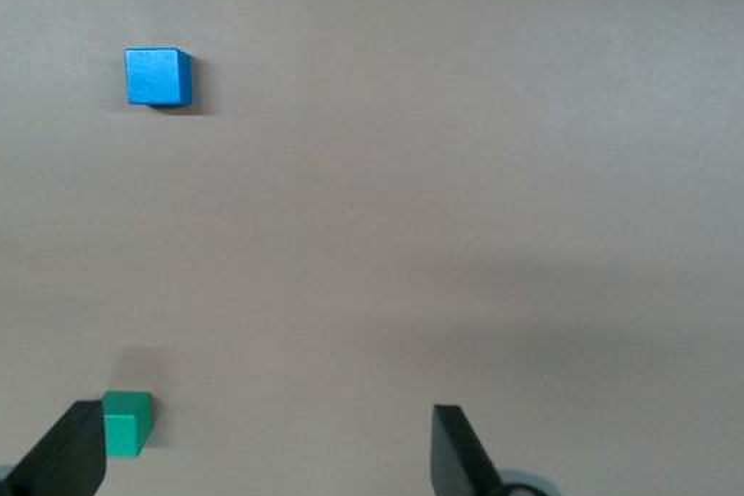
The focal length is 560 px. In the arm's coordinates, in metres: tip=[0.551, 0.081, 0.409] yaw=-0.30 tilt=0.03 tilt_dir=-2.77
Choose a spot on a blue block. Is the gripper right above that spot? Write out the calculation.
Blue block: pixel (157, 72)
Spot straight below the gripper: (307, 218)
Offset right in the image ≈ -0.132 m
Offset up in the image ≈ 0.142 m
Image right, in the arm's axes = (cos(yaw), sin(yaw)) = (cos(-0.30), sin(-0.30)) = (0.955, -0.296)
Image up, in the arm's axes = (-sin(yaw), cos(yaw)) = (0.296, 0.955)
Move = offset right · image right + offset up · image up = -0.132 · (0.955, -0.296) + 0.142 · (0.296, 0.955) = (-0.084, 0.175) m
Goal = tip + move = (0.551, 0.081) + (-0.084, 0.175) = (0.467, 0.256) m
Length of the move = √((-0.084)² + 0.175²) = 0.194 m
Lined up (within 0.02 m)? 0.194 ≥ 0.02, so no
